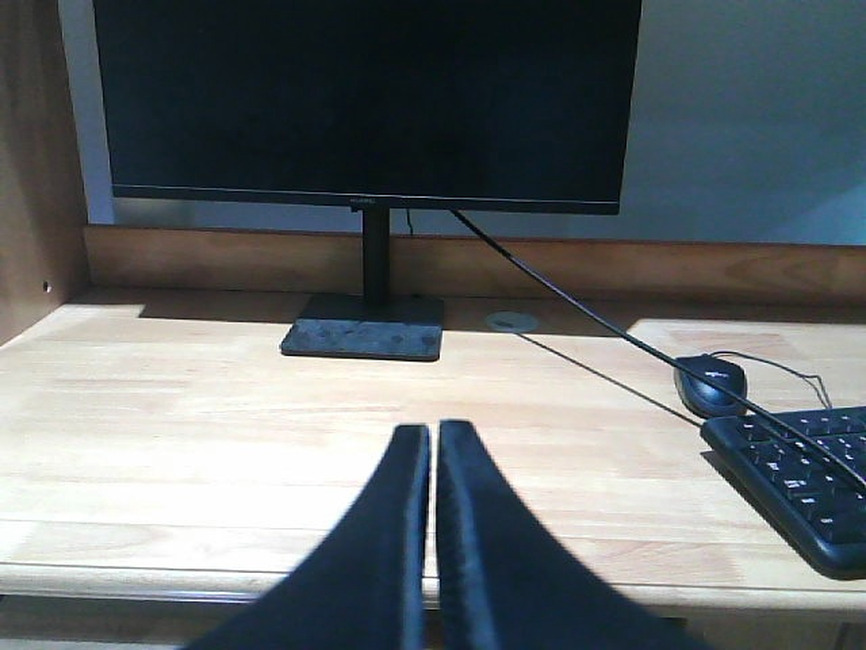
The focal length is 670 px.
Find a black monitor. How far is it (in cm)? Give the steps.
Position in the image: (367, 102)
Edges: (110, 180), (621, 180)
Span in pixels = 621 − 110 = 511 px
Real span ≈ 52.9 cm
Depth = focal length × real span / span in pixels = 670 × 52.9 / 511 = 69.4 cm
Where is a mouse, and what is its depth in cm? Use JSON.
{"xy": [711, 383], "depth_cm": 57.6}
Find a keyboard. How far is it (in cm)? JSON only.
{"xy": [805, 474], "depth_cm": 49.0}
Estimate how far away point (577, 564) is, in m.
0.07
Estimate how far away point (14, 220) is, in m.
0.73
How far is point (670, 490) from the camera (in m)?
0.52
